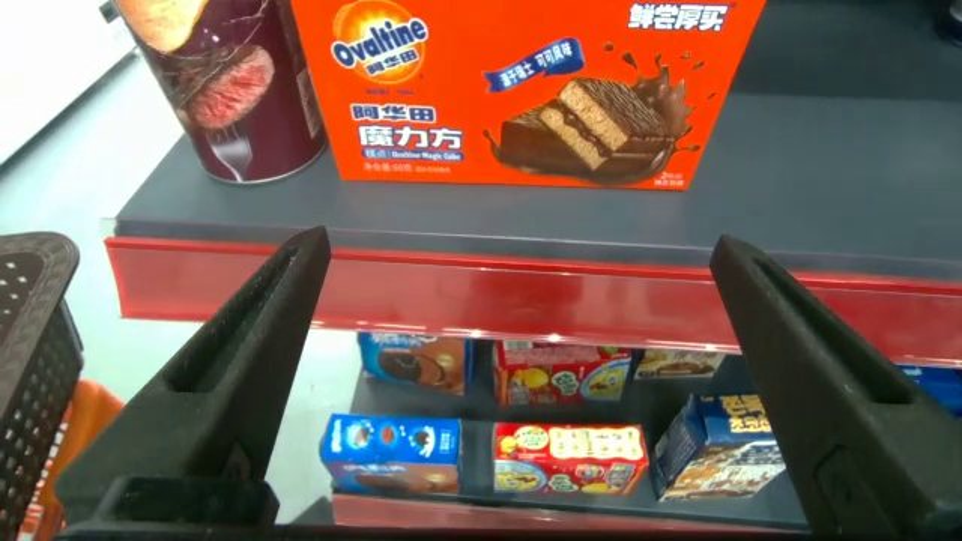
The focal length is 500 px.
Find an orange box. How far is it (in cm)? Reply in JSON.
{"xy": [535, 92], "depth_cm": 20.2}
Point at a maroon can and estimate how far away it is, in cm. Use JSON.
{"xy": [218, 44], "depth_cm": 19.8}
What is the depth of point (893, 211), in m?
0.228
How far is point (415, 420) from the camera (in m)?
0.480
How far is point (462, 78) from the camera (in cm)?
20.1
